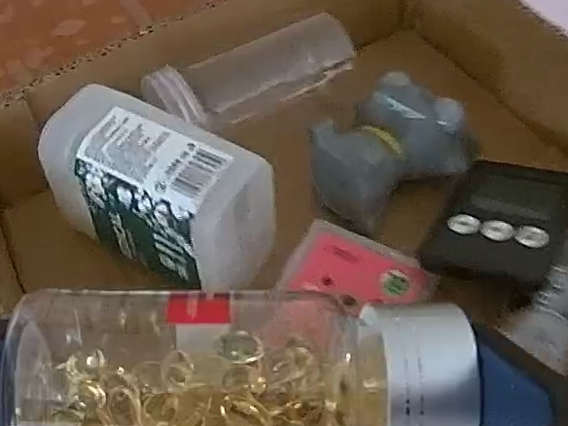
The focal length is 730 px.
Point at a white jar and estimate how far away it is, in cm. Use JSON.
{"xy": [164, 193], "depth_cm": 24.4}
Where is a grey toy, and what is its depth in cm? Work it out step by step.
Pixel: (408, 135)
Edge pixels: (315, 194), (458, 102)
Size in pixels = sqrt((458 - 315)^2 + (194 - 102)^2) = 170 px
Real size: about 7.1 cm
Depth = focal length * real size / size in pixels = 730 * 7.1 / 170 = 30.5 cm
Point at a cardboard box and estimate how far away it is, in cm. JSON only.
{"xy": [412, 8], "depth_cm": 37.7}
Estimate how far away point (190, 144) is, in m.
0.255
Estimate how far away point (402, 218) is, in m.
0.300
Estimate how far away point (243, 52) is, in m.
0.312
